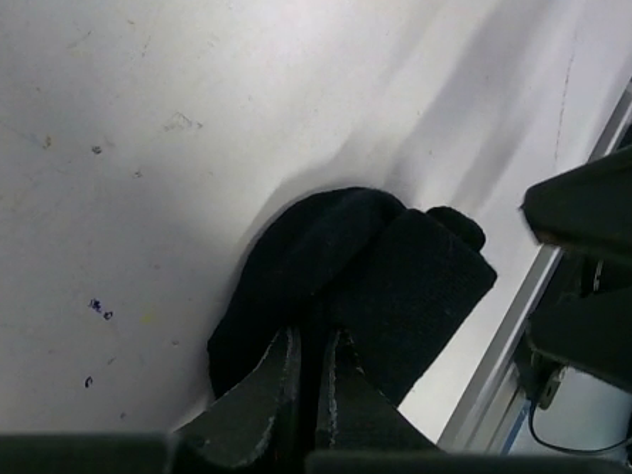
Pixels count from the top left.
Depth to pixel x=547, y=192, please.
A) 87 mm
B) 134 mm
B) 134 mm
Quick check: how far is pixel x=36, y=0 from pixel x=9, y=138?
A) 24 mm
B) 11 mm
A) 24 mm
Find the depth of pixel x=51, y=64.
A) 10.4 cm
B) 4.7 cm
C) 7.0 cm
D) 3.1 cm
A) 10.4 cm
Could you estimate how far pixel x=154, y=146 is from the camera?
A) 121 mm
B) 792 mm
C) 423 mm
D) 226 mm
A) 121 mm
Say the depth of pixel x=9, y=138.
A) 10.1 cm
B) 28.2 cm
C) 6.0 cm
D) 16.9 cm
A) 10.1 cm
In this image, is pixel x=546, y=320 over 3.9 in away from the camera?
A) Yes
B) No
A) Yes
